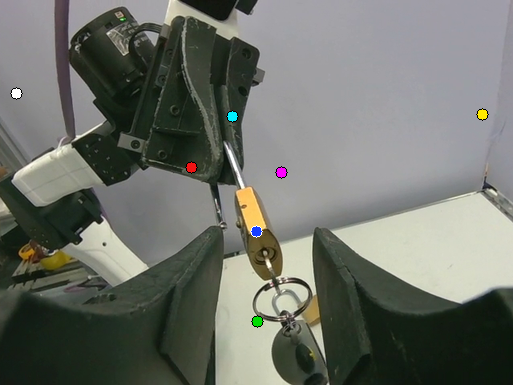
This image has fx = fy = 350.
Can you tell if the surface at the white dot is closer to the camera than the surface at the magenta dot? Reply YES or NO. YES
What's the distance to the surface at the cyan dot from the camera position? 21 centimetres
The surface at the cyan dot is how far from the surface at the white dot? 64 centimetres
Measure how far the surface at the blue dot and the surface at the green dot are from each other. 64 centimetres
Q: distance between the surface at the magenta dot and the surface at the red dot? 63 centimetres
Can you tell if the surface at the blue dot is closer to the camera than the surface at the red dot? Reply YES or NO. YES
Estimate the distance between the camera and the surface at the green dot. 72 centimetres
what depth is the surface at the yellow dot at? 79 centimetres
